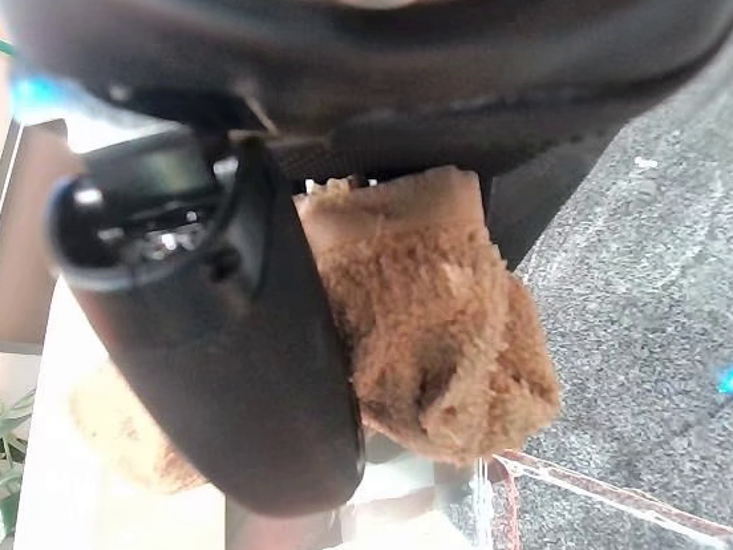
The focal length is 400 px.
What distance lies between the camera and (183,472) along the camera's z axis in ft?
0.28

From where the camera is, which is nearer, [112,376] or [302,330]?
[302,330]

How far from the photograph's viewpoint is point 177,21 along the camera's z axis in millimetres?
42

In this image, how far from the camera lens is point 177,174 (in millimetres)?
56

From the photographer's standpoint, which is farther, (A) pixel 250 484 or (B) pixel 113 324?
(A) pixel 250 484

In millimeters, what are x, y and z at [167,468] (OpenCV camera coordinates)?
(-44, 42, 86)

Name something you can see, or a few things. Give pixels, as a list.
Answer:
- cloth (433, 318)

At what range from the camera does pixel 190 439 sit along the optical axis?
7.2cm

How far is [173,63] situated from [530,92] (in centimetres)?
4.4

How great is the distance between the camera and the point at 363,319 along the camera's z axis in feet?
0.23

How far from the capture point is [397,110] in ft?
0.18

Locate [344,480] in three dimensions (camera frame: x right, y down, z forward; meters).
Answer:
(-0.005, 0.043, 0.082)

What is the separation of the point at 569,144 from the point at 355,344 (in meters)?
0.05

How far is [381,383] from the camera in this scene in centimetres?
7.0

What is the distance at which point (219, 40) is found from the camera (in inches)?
1.74

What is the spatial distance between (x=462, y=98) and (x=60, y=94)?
5.1 cm

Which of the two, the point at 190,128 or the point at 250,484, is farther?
the point at 250,484
